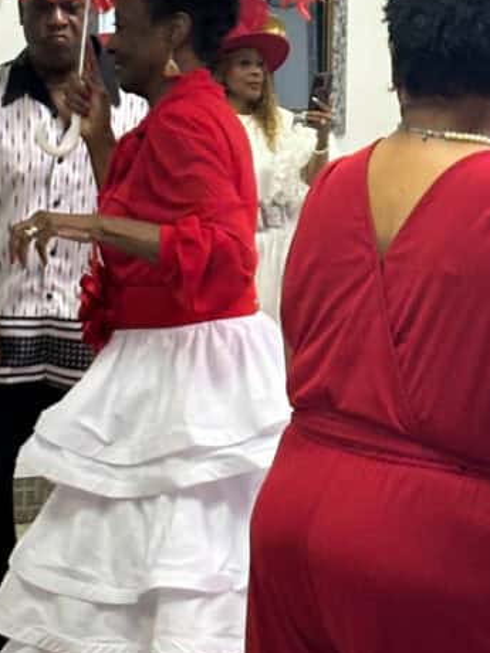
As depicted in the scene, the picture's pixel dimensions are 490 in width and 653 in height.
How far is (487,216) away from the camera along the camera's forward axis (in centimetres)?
264

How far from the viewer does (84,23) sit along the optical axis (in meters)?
4.13

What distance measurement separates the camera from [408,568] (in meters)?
2.67

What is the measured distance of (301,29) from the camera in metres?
8.18

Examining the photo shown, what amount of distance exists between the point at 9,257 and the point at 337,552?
1.81 meters

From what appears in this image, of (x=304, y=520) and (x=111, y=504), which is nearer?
(x=304, y=520)

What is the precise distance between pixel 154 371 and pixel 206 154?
0.37 metres

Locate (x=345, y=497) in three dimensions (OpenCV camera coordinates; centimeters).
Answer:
(11, 19, 272)

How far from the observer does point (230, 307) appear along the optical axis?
3.90 meters

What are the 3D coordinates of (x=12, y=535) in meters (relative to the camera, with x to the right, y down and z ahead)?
(-0.43, 0.38, 4.38)

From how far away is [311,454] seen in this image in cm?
280

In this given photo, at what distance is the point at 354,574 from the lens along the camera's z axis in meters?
2.70

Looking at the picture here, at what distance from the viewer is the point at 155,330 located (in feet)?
12.7

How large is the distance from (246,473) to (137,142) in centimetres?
57

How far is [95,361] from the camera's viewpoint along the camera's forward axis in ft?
13.0

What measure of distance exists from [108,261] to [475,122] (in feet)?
4.01

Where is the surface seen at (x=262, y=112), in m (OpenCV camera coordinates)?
(0.05, -0.67, 7.44)

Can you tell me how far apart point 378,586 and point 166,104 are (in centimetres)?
129

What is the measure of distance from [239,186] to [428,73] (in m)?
1.10

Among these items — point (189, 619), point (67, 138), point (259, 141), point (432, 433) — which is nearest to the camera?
point (432, 433)

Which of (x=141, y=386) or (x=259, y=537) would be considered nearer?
(x=259, y=537)

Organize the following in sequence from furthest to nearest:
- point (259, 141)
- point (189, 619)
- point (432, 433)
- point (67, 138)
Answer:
point (259, 141)
point (67, 138)
point (189, 619)
point (432, 433)

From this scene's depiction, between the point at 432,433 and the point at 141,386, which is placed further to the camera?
the point at 141,386
